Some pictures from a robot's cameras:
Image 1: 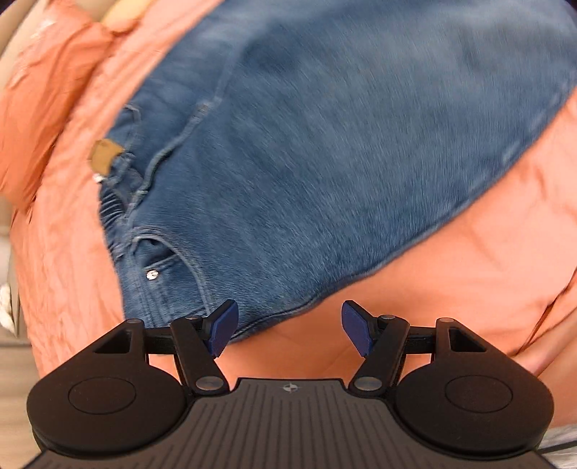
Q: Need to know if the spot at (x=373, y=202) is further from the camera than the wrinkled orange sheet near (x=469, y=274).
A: Yes.
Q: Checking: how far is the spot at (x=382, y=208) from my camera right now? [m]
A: 0.170 m from the camera.
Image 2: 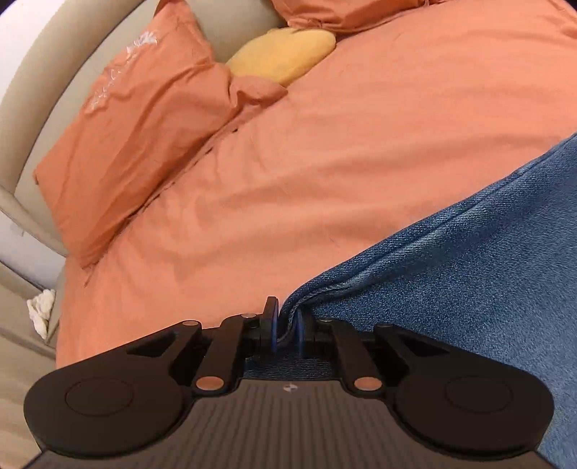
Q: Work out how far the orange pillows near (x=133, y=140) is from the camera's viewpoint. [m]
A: About 0.410 m from the camera.
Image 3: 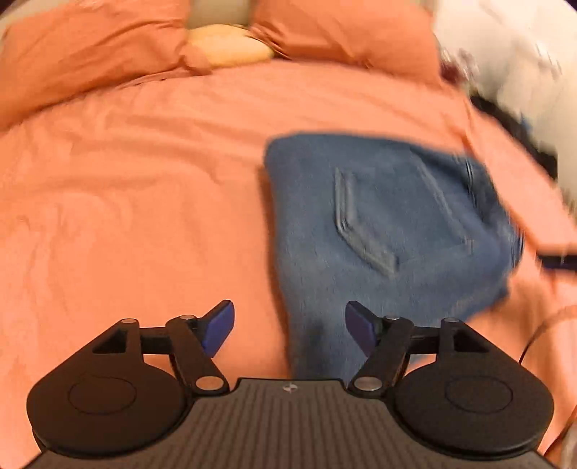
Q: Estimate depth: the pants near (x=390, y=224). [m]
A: It's 0.234 m away.
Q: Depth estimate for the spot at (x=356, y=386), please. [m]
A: Estimated at 0.061 m.
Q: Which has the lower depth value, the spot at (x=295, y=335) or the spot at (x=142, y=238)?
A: Closer: the spot at (x=295, y=335)
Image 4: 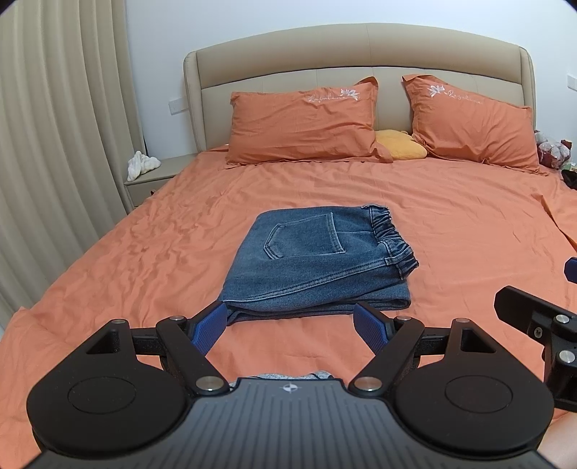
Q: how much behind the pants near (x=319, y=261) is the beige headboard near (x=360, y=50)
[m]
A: About 0.558 m.
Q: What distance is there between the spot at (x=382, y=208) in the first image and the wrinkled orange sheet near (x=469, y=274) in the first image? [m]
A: About 0.072 m apart.
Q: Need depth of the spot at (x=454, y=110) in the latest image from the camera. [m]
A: 0.841 m.
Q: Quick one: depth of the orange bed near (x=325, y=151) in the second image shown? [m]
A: That's 0.272 m.
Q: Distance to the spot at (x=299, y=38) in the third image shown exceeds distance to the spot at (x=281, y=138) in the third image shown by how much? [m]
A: The spot at (x=299, y=38) in the third image shown sits 0.249 m further back.
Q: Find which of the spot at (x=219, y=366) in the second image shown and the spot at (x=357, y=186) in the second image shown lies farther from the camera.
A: Probably the spot at (x=357, y=186) in the second image shown.
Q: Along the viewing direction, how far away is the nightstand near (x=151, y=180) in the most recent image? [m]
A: The nightstand near (x=151, y=180) in the most recent image sits about 1.271 m away.
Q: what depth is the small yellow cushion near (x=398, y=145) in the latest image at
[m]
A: Estimated at 0.927 m.
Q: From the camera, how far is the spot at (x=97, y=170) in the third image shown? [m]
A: I'd say 0.290 m.
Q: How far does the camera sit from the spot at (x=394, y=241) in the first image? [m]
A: That's 0.162 m.
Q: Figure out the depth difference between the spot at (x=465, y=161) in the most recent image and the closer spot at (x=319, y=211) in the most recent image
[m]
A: About 0.341 m further away.
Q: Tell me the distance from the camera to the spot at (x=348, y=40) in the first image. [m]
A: Roughly 0.171 m.
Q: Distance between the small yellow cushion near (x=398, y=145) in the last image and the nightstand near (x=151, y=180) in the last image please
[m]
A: Roughly 1.206 m.
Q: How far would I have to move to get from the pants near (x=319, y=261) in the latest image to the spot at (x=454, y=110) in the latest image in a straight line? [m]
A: 0.944 m
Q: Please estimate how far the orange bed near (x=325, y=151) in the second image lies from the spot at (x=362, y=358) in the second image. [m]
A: Around 0.240 m.
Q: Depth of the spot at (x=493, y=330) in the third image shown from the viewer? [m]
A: About 0.243 m.
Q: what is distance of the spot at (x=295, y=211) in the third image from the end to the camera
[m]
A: 0.256 m, roughly.
